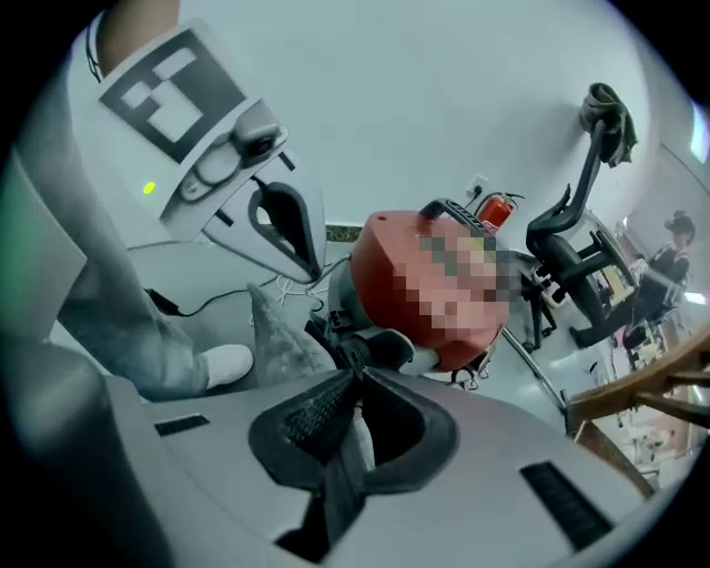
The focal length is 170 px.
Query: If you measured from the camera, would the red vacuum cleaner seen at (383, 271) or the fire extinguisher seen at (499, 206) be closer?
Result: the red vacuum cleaner
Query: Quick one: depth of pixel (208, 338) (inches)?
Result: 17.6 in
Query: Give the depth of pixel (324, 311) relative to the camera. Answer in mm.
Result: 601 mm
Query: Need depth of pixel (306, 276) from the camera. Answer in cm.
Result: 16.1 cm
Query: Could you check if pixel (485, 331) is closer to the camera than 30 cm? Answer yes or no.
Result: yes
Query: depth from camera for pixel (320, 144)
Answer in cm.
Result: 48.3 cm
